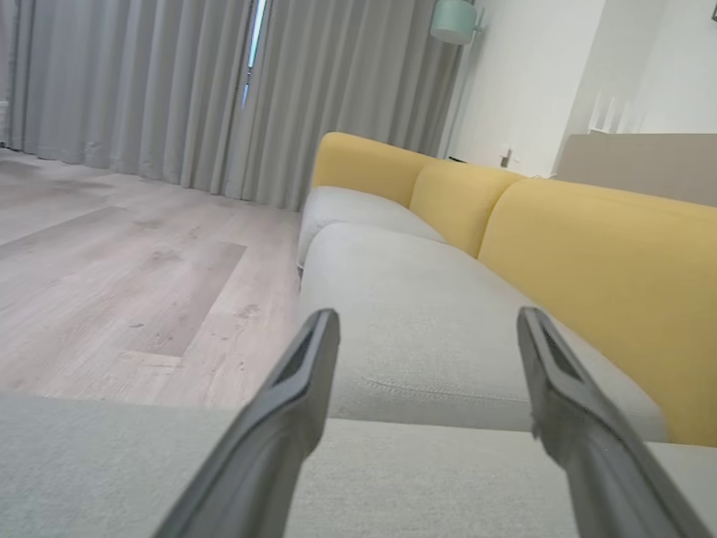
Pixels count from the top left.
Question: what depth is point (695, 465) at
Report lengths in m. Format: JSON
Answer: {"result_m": 0.44}

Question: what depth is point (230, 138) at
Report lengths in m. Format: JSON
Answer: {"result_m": 3.52}

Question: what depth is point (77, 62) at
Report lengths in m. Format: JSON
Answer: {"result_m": 3.29}

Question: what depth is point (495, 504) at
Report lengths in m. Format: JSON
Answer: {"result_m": 0.31}

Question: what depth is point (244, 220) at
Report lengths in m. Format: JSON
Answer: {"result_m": 2.94}

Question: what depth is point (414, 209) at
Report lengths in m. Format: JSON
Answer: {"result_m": 2.65}

